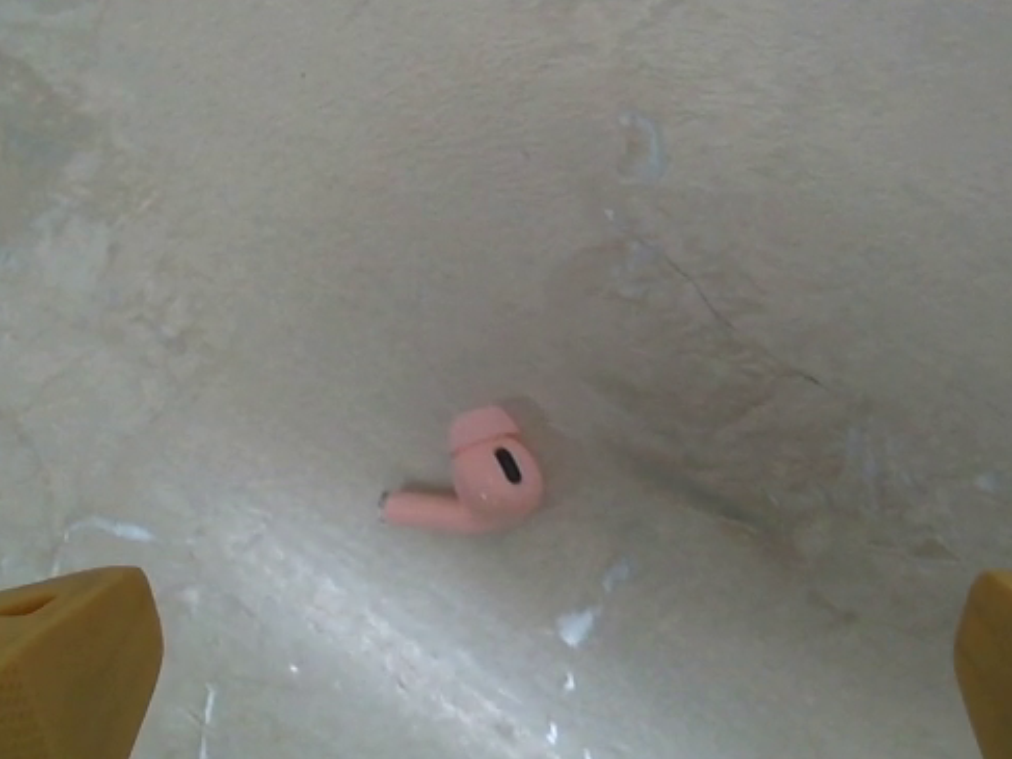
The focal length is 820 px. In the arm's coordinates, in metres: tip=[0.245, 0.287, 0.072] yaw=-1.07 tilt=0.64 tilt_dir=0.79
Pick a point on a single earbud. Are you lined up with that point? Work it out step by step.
Single earbud: at (485, 477)
Spot straight below the gripper: (630, 559)
Offset right in the picture ≈ -0.023 m
Offset up in the picture ≈ 0.015 m
Picture right, in the arm's axes = (cos(yaw), sin(yaw)) = (cos(-1.07), sin(-1.07)) = (0.480, -0.877)
Picture up, in the arm's axes = (-sin(yaw), cos(yaw)) = (0.877, 0.480)
Move = offset right × picture right + offset up × picture up = -0.023 × (0.480, -0.877) + 0.015 × (0.877, 0.480) = (0.002, 0.027) m
New position = tip + move = (0.245, 0.287) + (0.002, 0.027) = (0.247, 0.314) m
Distance to move = √(0.002² + 0.027²) = 0.027 m
Lined up (within 0.02 m)? 0.027 ≥ 0.02, so no
